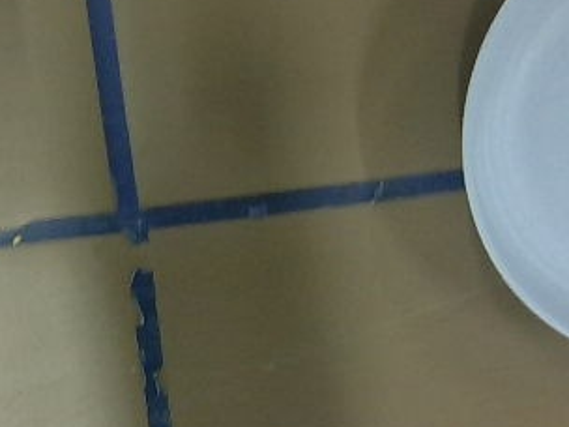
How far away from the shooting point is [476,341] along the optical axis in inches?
15.59

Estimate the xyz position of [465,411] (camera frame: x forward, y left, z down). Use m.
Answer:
(0.402, -0.080, 0.088)

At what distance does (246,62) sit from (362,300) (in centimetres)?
11.5

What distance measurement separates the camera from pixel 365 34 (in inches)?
14.12

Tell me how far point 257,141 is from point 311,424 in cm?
12.8

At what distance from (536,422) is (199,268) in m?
0.170

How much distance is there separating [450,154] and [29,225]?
18.0 cm

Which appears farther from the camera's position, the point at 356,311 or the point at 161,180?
the point at 356,311

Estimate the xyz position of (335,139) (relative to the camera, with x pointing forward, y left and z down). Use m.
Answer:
(0.366, -0.021, -0.031)

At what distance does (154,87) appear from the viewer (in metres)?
0.349

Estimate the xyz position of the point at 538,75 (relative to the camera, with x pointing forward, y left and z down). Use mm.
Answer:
(371, -106, -58)

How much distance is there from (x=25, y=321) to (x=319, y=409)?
0.133 meters

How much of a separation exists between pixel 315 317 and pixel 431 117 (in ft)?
0.325

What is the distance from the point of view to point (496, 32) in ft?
1.139

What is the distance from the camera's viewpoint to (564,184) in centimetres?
38.3

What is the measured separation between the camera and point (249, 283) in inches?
14.70

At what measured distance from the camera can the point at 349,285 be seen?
38.1 cm

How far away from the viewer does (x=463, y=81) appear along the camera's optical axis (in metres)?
0.370

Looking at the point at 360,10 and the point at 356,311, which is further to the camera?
the point at 356,311

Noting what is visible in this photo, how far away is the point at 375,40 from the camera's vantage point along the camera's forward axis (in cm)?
36.0
